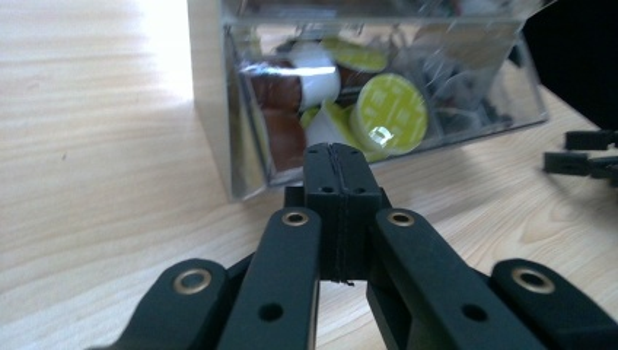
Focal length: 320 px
How far away does the spot at (145, 162) sit from the point where this was shot?
(a) 47 centimetres (b) 25 centimetres

(b)

What's the range from the camera to the spot at (50, 111)?
(a) 26 centimetres (b) 15 centimetres

(a)

Give me the range from the camera to the capsules located at (389, 111).
(a) 21 centimetres (b) 36 centimetres (c) 61 centimetres (d) 104 centimetres

(a)

What's the difference between how far the spot at (350, 161) is and how far the spot at (365, 187) is from the camera?

2 centimetres

Depth-wise, the spot at (440, 251) or the spot at (385, 177): which comes first?
(a) the spot at (385, 177) (b) the spot at (440, 251)

(b)

What is the distance between the spot at (50, 111) and the capsules located at (389, 111), measured point to point?
(a) 28 centimetres (b) 17 centimetres

(a)

